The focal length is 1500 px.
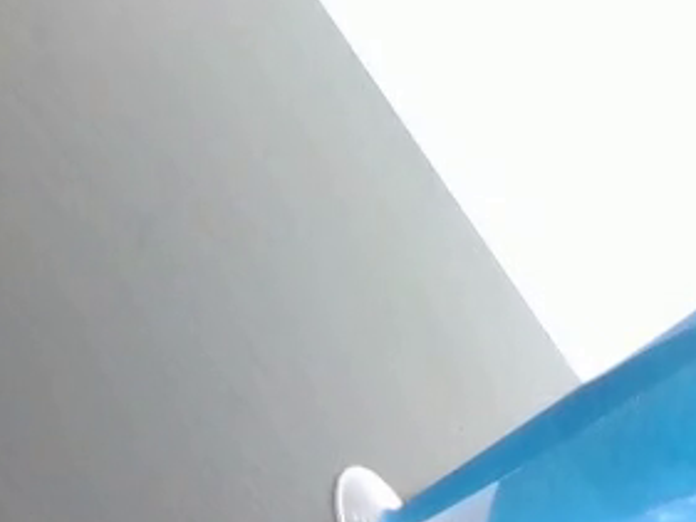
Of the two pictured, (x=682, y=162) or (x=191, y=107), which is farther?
(x=682, y=162)

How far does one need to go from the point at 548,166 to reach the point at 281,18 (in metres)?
0.181

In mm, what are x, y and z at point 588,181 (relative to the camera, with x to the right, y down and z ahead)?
(109, -36, 686)

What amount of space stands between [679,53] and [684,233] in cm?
9.0

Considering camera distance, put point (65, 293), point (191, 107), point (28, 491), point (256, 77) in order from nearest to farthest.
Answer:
1. point (28, 491)
2. point (65, 293)
3. point (191, 107)
4. point (256, 77)

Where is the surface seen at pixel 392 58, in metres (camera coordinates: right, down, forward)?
(0.020, -0.089, 0.662)

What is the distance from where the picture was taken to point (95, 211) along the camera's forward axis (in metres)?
0.312

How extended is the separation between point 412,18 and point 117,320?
383 millimetres

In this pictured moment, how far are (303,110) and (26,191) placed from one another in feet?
0.765

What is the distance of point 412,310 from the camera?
0.505 m

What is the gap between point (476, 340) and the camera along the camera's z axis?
570 millimetres

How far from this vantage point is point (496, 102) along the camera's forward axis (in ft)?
2.194

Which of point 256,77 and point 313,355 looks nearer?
point 313,355

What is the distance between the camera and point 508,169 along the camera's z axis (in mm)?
685

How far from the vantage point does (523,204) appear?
0.694 m

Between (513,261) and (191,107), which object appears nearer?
(191,107)

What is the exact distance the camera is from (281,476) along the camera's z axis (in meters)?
0.329

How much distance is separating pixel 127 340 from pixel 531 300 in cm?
44.0

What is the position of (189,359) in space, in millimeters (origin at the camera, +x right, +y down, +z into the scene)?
(-33, 21, 316)

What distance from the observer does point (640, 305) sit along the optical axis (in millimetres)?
717

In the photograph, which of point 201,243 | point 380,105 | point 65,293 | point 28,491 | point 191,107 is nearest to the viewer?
point 28,491

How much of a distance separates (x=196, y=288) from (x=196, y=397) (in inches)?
1.50

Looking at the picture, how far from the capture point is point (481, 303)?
0.613 m
